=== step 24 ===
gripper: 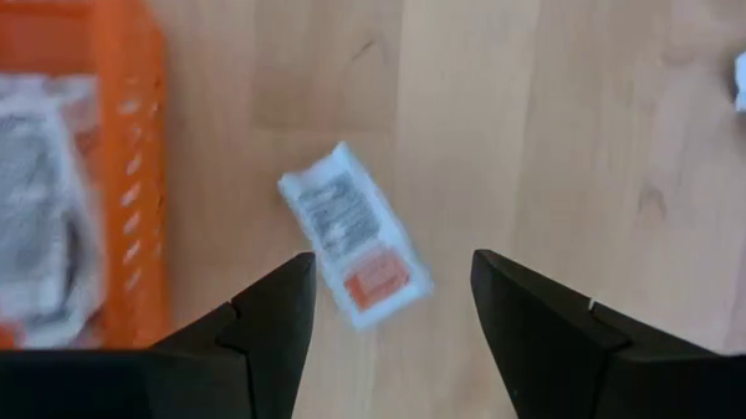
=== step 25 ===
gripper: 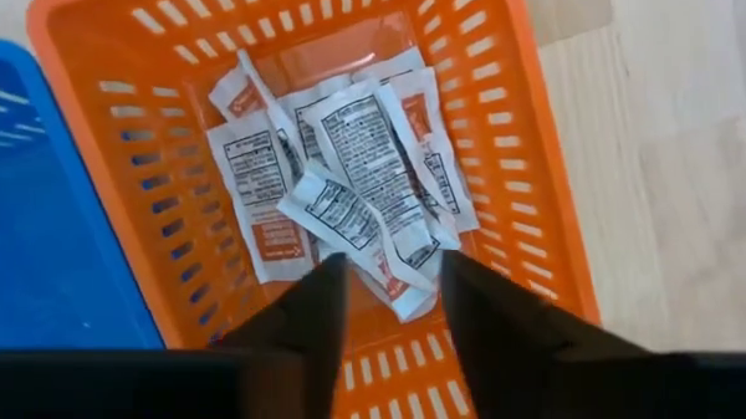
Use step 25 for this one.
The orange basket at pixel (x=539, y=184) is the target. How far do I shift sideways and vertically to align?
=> 4 cm right and 2 cm up.
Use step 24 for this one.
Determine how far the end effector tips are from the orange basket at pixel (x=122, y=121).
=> 7 cm.
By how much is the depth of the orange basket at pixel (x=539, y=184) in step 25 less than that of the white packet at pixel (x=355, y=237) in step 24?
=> 3 cm.
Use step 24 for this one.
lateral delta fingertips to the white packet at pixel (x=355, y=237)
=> 1 cm left.
